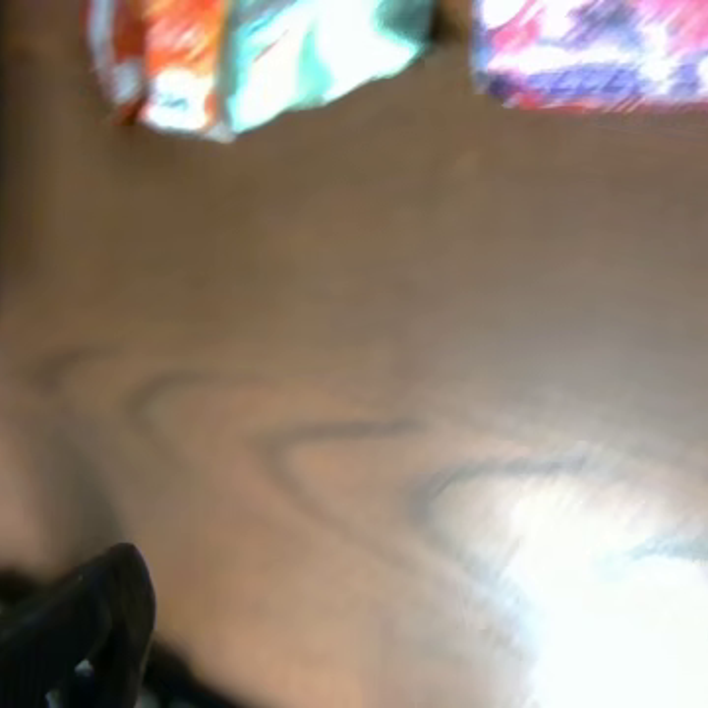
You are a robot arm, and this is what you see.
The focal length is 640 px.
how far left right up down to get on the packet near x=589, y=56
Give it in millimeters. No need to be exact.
right 45 mm / up 73 mm
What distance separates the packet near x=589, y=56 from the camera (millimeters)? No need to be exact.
approx. 211 mm
